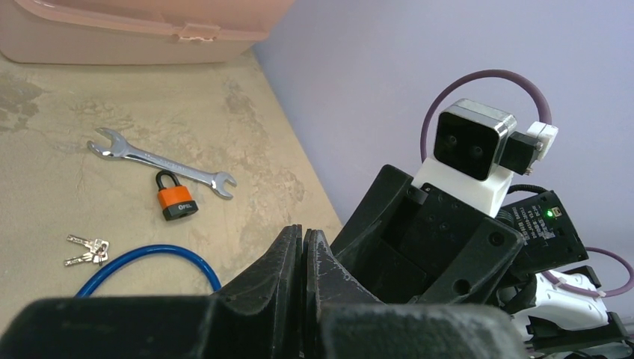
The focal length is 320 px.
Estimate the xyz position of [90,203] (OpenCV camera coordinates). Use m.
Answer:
(-0.275, 0.026, 0.377)

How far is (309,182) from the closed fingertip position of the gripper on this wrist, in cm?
62.1

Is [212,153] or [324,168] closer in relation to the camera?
[212,153]

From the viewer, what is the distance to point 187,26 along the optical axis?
450mm

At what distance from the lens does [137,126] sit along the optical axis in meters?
0.469

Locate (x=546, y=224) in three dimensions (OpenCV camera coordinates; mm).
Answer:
(167, 31, 236)

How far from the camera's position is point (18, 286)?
11.85 inches

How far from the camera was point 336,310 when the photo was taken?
3.3cm

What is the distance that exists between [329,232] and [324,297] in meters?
0.683

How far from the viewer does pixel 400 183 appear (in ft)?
0.696

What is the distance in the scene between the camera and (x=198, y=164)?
1.731 ft

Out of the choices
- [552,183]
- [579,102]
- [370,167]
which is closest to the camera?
[579,102]

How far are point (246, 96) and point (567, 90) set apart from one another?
629mm

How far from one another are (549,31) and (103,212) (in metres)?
0.765

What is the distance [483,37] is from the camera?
2.039 feet

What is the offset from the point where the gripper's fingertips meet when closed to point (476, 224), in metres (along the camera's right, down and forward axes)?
(0.100, 0.001, 0.041)

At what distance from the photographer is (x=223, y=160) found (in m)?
0.576

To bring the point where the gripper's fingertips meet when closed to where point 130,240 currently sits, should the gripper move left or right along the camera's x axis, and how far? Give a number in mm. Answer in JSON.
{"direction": "left", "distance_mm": 230}

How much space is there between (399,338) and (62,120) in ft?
1.618

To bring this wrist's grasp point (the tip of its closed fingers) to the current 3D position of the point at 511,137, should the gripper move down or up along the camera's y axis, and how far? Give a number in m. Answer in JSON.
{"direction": "up", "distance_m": 0.051}

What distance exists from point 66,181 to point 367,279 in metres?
0.366

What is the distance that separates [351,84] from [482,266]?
2.150ft

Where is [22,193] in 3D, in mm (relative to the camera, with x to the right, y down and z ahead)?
(-312, 12, 332)

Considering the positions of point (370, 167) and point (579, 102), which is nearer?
point (579, 102)

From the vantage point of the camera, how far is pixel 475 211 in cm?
19.3

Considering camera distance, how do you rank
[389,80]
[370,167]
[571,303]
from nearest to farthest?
[571,303] < [389,80] < [370,167]

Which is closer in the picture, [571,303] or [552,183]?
[571,303]
